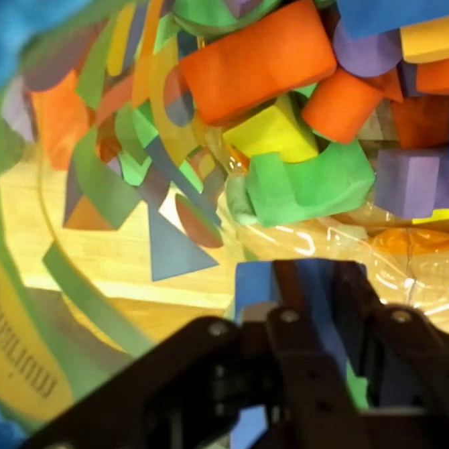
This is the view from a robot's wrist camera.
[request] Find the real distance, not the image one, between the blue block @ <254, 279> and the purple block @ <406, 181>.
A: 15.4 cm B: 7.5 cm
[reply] A
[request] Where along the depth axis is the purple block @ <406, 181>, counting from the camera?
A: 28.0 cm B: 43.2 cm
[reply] A
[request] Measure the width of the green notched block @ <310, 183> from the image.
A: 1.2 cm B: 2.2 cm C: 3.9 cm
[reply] C
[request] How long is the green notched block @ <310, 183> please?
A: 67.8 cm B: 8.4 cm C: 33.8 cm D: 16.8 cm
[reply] B
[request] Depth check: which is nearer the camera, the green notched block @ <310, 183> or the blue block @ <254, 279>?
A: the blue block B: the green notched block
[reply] A
